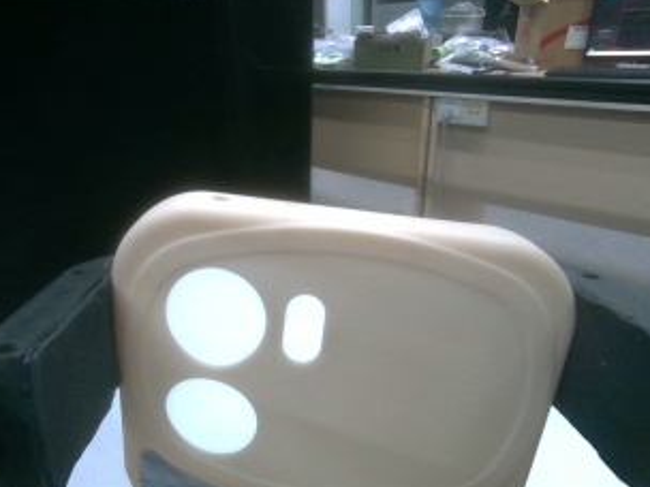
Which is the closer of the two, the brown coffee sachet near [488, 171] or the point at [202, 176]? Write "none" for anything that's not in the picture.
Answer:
none
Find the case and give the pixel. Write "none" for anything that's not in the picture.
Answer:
[407, 342]
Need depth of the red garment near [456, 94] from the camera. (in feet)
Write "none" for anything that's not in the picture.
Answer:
none
